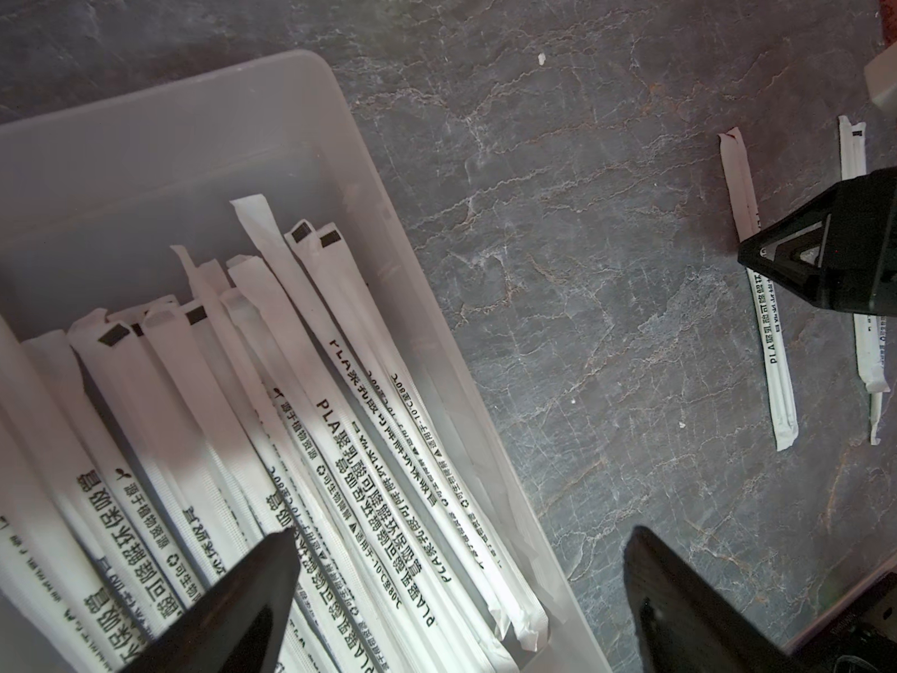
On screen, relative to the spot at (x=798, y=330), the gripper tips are lower.
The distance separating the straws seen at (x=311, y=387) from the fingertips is 10.4 centimetres.
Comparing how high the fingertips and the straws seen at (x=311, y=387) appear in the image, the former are lower.
